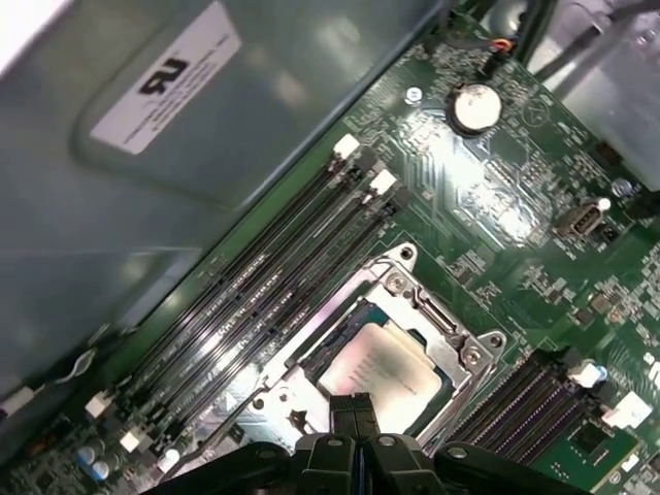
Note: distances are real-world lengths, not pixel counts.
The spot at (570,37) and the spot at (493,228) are 4.1 inches apart.
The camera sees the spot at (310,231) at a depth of 7.1 inches.
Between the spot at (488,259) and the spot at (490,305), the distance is 0.8 inches.
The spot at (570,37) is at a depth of 7.7 inches.
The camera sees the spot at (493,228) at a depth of 7.1 inches.
